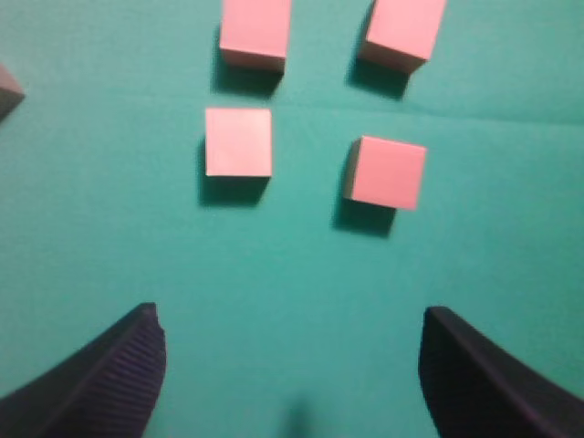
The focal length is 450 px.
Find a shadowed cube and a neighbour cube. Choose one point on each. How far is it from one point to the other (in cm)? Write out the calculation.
Shadowed cube: at (11, 90), depth: about 21.2 cm
Neighbour cube: at (400, 38), depth: about 20.5 cm
Gap in the image plane: about 18.2 cm
Depth gap = 21.2 - 20.5 = 0.7 cm
Total distance = sqrt(gap in the image plane^2 + depth gap^2) = sqrt(18.2^2 + 0.7^2) = 18.2 cm
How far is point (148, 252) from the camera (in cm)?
23.3
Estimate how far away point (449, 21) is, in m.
0.235
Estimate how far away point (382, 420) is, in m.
0.241
